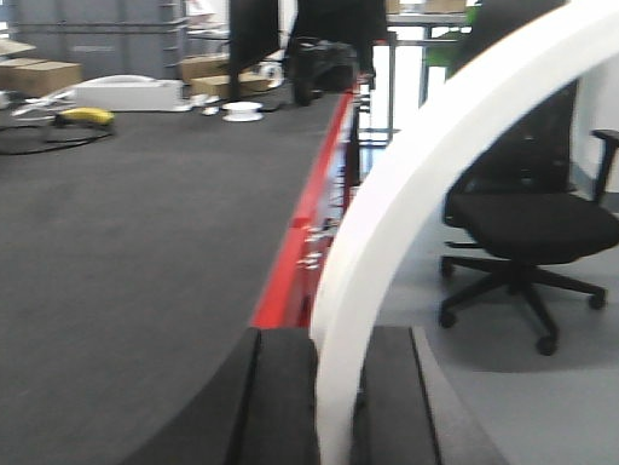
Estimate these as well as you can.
In this image, which is closer: the monitor at pixel (253, 4) or the point at (103, 235)?
The closer one is the point at (103, 235).

In this image, which is closer: the point at (53, 340) or the point at (301, 86)?
The closer one is the point at (53, 340).

In this image, which is closer: the point at (313, 213) or the point at (88, 424)?
The closer one is the point at (88, 424).

In this image, which is closer: the point at (171, 194) or the point at (383, 424)?
The closer one is the point at (383, 424).

